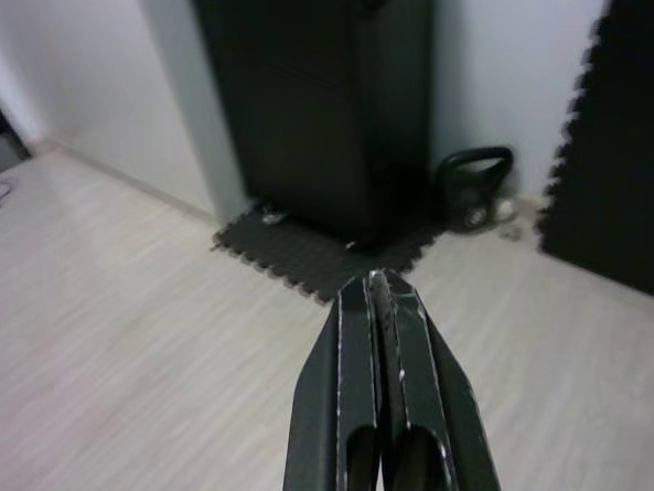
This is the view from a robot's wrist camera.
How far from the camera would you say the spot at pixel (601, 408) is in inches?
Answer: 32.1 in
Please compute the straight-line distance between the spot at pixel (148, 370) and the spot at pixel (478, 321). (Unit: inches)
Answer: 29.3 in
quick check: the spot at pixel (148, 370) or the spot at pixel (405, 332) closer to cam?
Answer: The spot at pixel (405, 332)
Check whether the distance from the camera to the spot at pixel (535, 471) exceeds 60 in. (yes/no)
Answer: No
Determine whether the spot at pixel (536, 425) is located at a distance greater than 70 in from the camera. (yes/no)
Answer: No
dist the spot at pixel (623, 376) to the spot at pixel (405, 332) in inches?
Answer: 38.4 in
